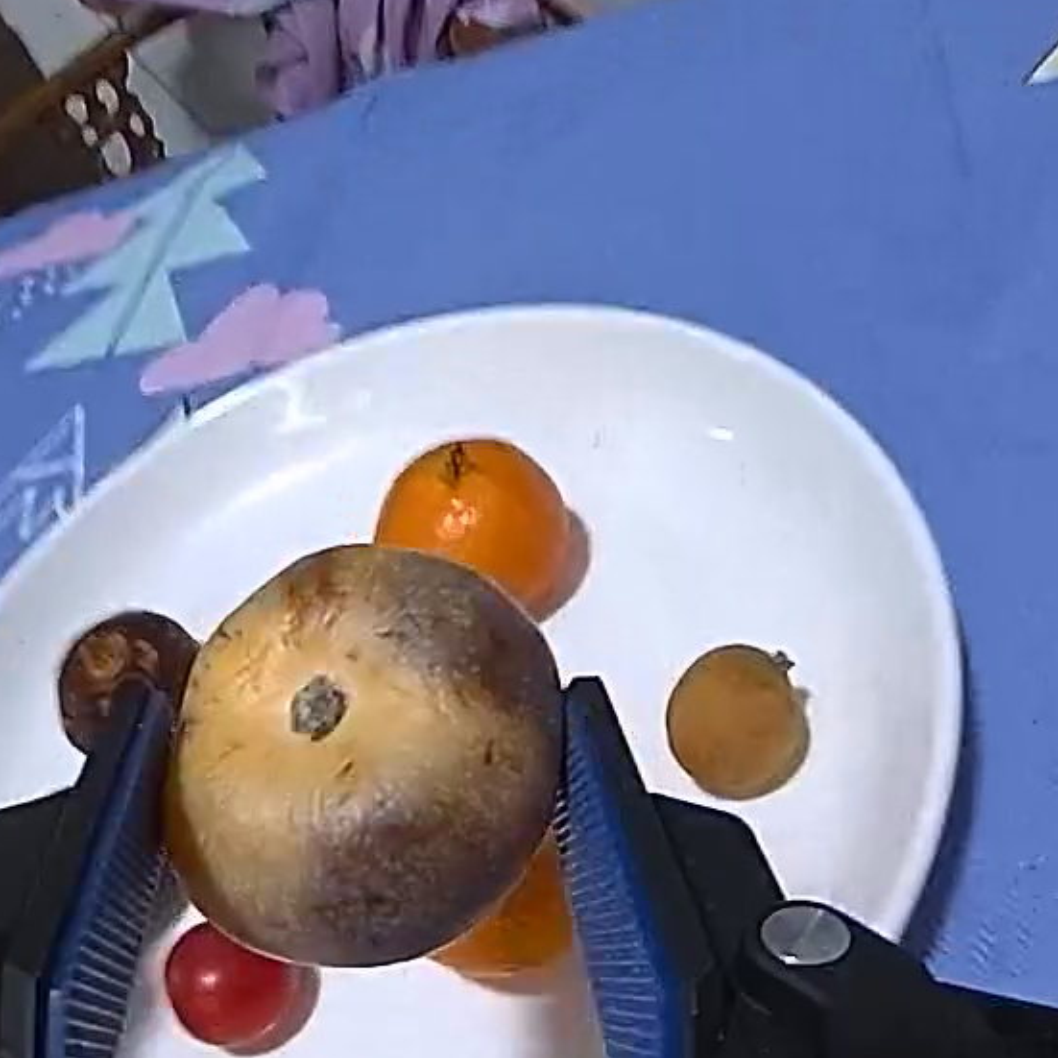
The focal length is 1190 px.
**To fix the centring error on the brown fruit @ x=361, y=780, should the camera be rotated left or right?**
left

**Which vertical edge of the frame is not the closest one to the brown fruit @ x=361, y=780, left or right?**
right

